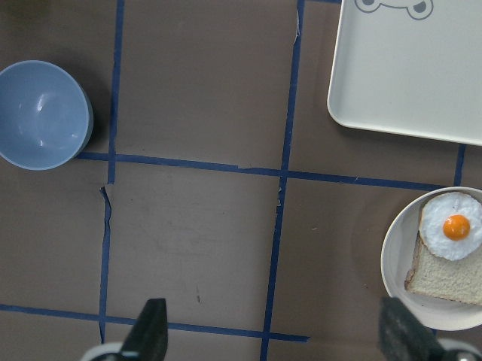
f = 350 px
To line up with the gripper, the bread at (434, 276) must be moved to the left in this image.
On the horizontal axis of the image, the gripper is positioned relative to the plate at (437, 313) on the left.
